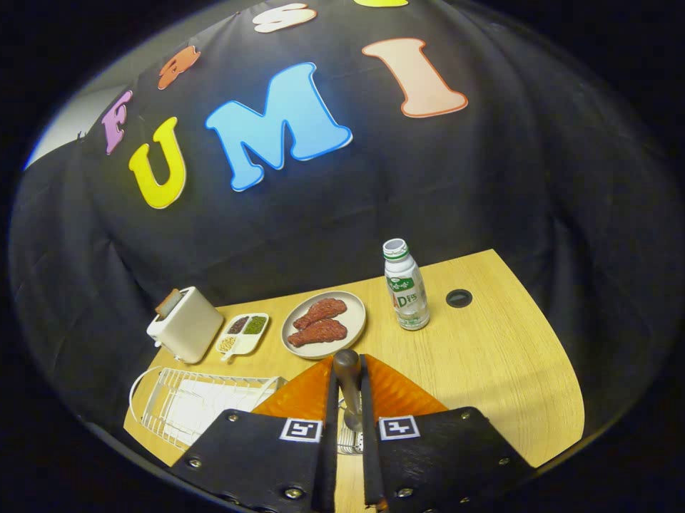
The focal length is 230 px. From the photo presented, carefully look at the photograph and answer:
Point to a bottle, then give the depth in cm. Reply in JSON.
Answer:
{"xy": [407, 286], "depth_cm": 34.0}

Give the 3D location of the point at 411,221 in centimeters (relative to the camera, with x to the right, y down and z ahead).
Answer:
(16.7, -10.0, 54.7)

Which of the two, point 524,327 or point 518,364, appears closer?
point 518,364

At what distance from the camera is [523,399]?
0.591ft

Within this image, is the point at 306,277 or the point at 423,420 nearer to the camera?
the point at 423,420

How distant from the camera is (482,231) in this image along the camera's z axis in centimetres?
52.9

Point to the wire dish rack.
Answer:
(188,402)

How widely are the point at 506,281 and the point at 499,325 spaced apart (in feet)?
0.440

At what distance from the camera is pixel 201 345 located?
1.748ft

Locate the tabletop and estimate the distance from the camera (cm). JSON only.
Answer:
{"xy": [494, 356], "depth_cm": 27.2}

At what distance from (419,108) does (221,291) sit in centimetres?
86.1

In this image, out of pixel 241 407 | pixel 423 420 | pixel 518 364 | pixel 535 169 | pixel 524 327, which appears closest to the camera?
pixel 423 420

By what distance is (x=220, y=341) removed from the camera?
0.553 meters

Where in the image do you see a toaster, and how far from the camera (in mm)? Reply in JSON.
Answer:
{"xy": [185, 333], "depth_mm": 500}

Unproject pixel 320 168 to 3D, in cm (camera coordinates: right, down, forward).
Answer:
(-5.5, -23.9, 51.7)

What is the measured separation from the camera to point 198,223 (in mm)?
627

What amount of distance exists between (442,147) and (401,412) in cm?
55.7

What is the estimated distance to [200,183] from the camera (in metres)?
0.568

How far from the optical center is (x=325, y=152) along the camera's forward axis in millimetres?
495

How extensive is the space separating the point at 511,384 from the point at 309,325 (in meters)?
0.417

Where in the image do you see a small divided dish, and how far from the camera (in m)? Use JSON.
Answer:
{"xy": [242, 333], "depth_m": 0.552}

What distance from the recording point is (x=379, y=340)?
40.8 centimetres
